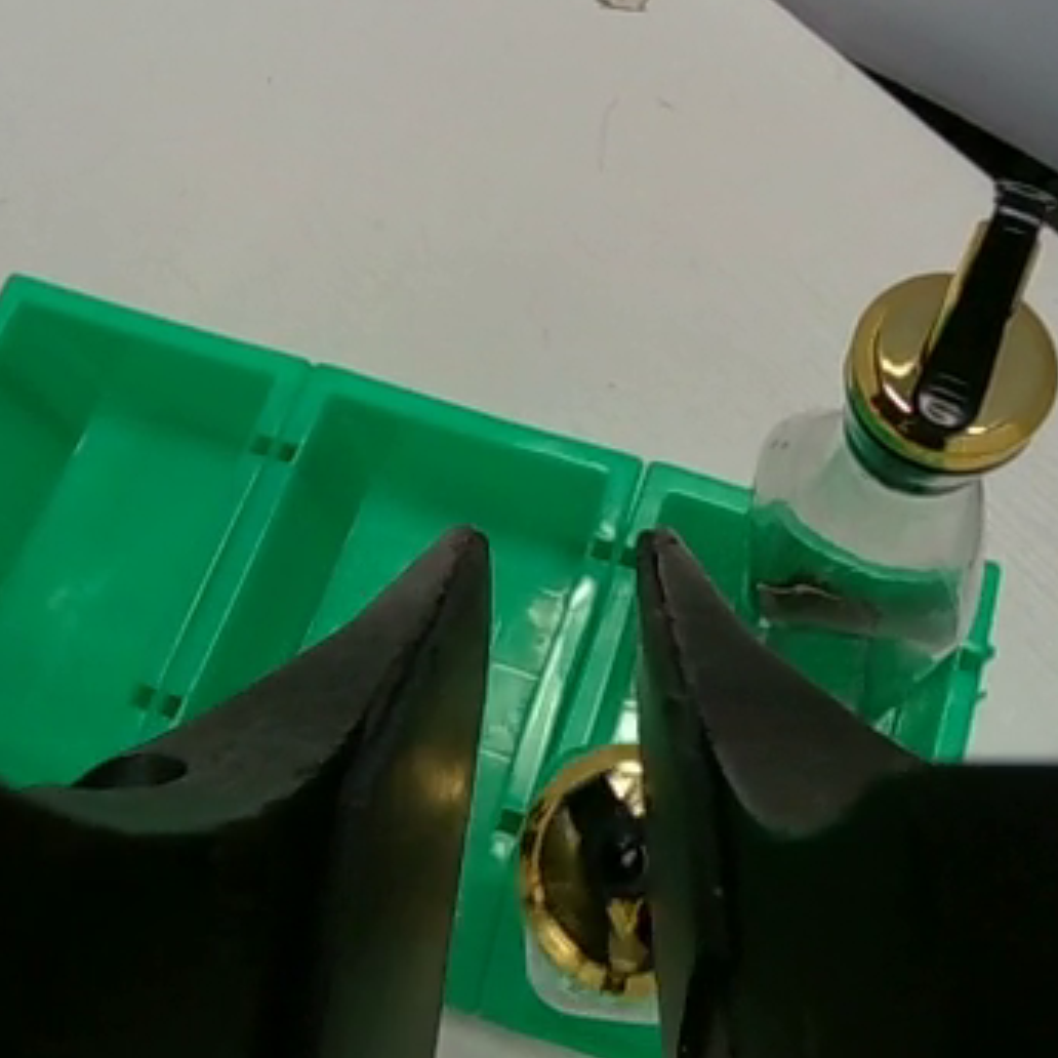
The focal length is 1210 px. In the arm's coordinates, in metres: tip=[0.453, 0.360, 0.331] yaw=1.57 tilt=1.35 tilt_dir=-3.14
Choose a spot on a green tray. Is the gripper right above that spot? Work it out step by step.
Green tray: pixel (136, 505)
Spot straight below the gripper: (596, 858)
Gap right in the picture ~ -0.185 m
Gap up in the picture ~ 0.130 m
Picture right, in the arm's axes = (cos(yaw), sin(yaw)) = (cos(1.57), sin(1.57)) = (0.001, 1.000)
Picture up, in the arm's axes = (-sin(yaw), cos(yaw)) = (-1.000, 0.001)
Move = gap right * picture right + gap up * picture up = -0.185 * (0.001, 1.000) + 0.130 * (-1.000, 0.001) = (-0.130, -0.185) m
Target = tip + move = (0.453, 0.360) + (-0.130, -0.185) = (0.323, 0.175) m
Length of the move = sqrt((-0.130)**2 + (-0.185)**2) = 0.226 m
Lined up (within 0.02 m)? 0.226 >= 0.02, so no
